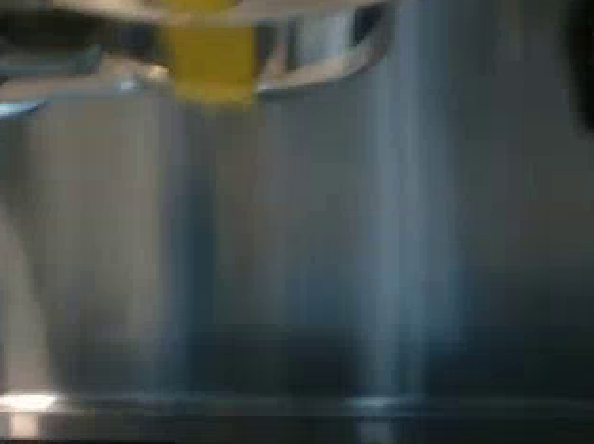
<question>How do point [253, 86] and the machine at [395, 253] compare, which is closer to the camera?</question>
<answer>point [253, 86]</answer>
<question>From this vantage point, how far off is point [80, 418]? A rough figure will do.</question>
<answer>~318 mm</answer>
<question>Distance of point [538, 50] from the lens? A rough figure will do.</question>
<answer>~275 mm</answer>
